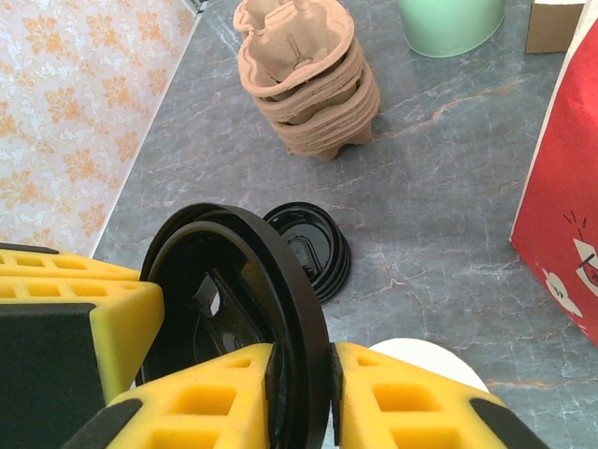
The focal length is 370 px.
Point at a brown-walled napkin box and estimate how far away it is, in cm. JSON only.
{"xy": [553, 18], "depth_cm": 31.5}
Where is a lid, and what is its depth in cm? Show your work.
Pixel: (308, 229)
Edges: (288, 203), (343, 286)
Span in the image = √((343 − 288)² + (286 − 203)²) = 100 px
Physical span ≈ 9.2 cm
Distance = focal length × physical span / span in the image = 370 × 9.2 / 100 = 34.0 cm
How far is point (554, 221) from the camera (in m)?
0.19
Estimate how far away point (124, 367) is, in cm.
10.7
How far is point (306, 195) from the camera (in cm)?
41.4
